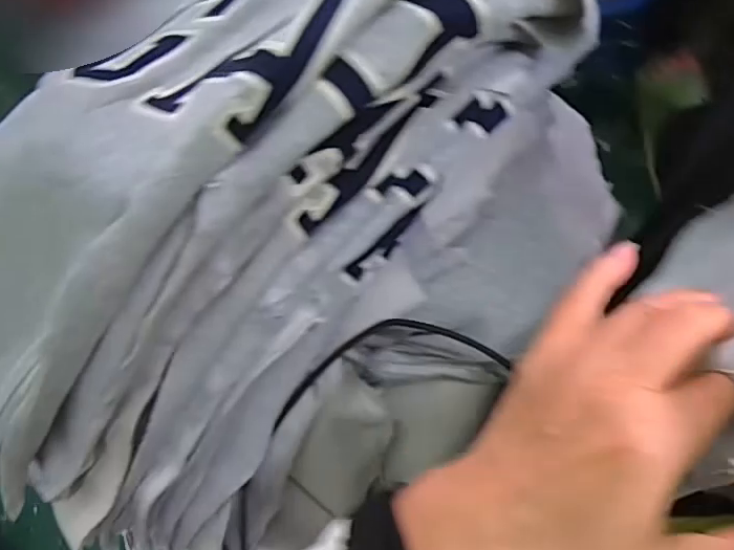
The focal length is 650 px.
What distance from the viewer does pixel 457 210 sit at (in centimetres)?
43.8

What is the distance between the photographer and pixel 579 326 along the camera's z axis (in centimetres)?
23.3

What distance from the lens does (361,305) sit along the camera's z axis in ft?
1.377

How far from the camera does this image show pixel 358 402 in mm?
442

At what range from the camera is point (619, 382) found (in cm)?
20.2

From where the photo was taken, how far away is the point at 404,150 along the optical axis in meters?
0.345

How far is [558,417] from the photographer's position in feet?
0.682
